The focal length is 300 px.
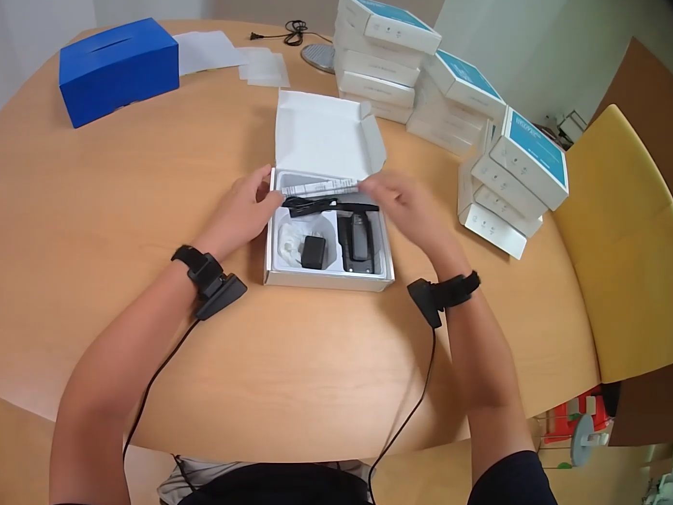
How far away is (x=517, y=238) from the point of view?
574 mm

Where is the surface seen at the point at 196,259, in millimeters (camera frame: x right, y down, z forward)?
(-152, 7, 300)

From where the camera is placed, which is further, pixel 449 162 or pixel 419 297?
pixel 449 162

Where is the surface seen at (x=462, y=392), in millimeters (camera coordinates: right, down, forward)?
(193, 200, 376)

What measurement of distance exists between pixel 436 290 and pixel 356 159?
0.260m

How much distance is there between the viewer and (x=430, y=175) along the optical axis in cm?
61.5

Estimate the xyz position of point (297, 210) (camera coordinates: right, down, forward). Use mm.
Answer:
(-61, -67, 466)

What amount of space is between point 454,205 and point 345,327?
38.7cm

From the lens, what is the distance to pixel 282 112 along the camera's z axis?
510 millimetres

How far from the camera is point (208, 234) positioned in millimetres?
323

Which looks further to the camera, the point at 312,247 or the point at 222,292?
the point at 312,247

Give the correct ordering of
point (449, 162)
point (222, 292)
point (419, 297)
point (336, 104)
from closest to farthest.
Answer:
point (222, 292), point (419, 297), point (336, 104), point (449, 162)

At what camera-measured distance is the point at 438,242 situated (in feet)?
1.250

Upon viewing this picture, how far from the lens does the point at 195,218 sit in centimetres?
40.7

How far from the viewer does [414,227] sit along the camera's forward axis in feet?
1.292

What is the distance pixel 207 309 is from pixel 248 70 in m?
0.615

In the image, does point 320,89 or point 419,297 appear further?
point 320,89

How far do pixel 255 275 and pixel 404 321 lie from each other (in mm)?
234

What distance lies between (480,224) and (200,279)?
530 millimetres

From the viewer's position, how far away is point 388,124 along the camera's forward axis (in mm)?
676

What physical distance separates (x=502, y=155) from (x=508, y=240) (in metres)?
0.198

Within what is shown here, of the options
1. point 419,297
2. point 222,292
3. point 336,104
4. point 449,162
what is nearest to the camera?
point 222,292

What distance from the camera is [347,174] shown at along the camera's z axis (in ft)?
1.551
